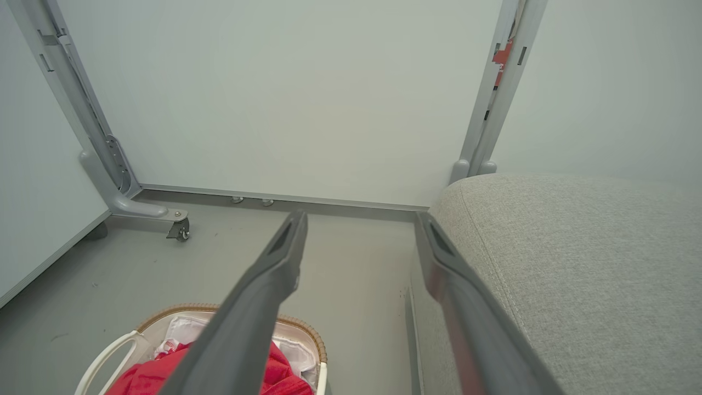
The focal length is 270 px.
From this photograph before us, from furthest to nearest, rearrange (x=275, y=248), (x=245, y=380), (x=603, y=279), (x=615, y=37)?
(x=615, y=37) → (x=603, y=279) → (x=275, y=248) → (x=245, y=380)

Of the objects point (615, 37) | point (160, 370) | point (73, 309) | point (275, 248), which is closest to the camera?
point (275, 248)

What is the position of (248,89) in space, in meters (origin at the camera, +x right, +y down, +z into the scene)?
(-0.261, -0.320, 0.663)

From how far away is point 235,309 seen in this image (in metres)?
0.069

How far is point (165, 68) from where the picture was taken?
64.8 cm

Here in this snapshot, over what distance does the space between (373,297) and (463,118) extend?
1.619 feet

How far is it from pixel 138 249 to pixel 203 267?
9.06 inches

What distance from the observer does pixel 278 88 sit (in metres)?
0.654

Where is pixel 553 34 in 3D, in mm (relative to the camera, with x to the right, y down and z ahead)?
(413, -378, 530)

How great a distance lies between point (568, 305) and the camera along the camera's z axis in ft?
0.758

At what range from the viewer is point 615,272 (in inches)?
9.68

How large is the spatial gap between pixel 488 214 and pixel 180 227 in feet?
2.613

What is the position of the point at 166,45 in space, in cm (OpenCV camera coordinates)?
(-44.4, -41.0, 61.6)

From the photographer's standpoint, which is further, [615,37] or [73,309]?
[73,309]

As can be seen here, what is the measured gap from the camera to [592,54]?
1.774 feet

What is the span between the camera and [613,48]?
1.730ft

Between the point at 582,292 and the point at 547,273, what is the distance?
0.107 ft

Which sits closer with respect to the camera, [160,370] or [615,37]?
[160,370]

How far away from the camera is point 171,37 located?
604 millimetres

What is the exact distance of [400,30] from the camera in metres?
0.558

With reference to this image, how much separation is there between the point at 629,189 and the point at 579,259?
0.700ft

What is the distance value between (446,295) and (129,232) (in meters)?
1.039

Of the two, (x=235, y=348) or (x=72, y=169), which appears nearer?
(x=235, y=348)
